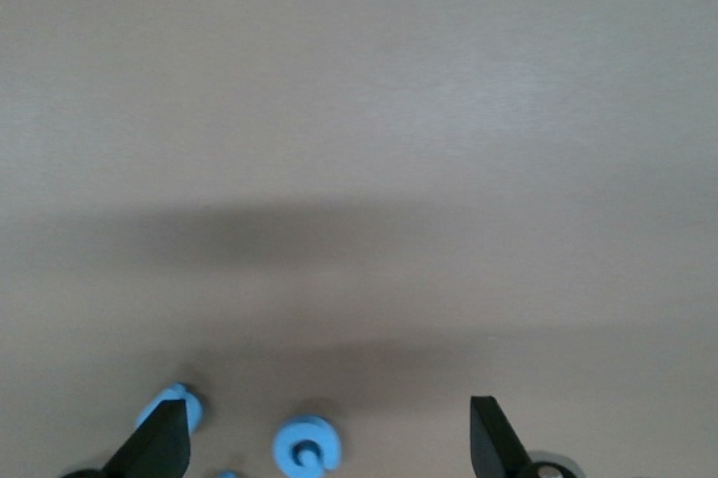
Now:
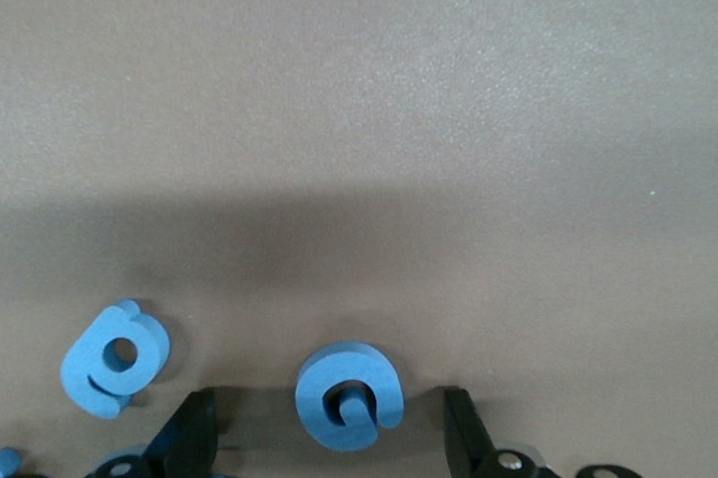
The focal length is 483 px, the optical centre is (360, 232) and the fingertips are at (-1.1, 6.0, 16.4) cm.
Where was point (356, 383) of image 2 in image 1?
[311, 440]
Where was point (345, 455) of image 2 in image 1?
out of view
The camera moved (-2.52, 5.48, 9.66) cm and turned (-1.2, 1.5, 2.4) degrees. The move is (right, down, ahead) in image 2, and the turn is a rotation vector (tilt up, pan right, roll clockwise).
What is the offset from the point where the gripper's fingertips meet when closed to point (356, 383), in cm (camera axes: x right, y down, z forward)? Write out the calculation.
Same point in image 1: (311, 440)
Lens distortion: small
With the camera's turn undone = (311, 440) rotated by (1.2, -1.5, -2.4) degrees = (307, 431)
Disparity in x = 307 − 356 = -49 px
Pixels from centre = 307 − 360 = -53 px
Depth = (focal length × move right − pixels from centre × move ahead) ÷ disparity = (483 × (-2.52) − (-53) × 9.66) ÷ (-49) = (-1217.16 − (-511.98)) ÷ (-49) = -705.18 ÷ (-49) = 14.4 cm
Right of the camera = (x − centre x) × depth ÷ focal length = (356 − 360) × 14.4 ÷ 483 = -0.1 cm
Down from the camera = (y − centre y) × depth ÷ focal length = (383 − 232) × 14.4 ÷ 483 = 4.5 cm
From the fingertips = (right, down, depth) − fingertips = (-0.1, 4.5, 14.4) − (-1.1, 6.0, 16.4) = (1.0, -1.5, -2.0) cm
Between the fingers? maybe
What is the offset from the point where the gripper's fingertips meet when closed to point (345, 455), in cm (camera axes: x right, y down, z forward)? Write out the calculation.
Same point in image 1: out of view, so can't triangulate
Depth ≈ 15.1 cm
Right of the camera = (x − centre x) × depth ÷ focal length = (345 − 360) × 15.1 ÷ 483 = -0.5 cm
Down from the camera = (y − centre y) × depth ÷ focal length = (455 − 232) × 15.1 ÷ 483 = 7.0 cm
From the fingertips = (right, down, depth) − fingertips = (-0.5, 7.0, 15.1) − (-1.1, 6.0, 16.4) = (0.6, 1.0, -1.3) cm
Between the fingers? yes
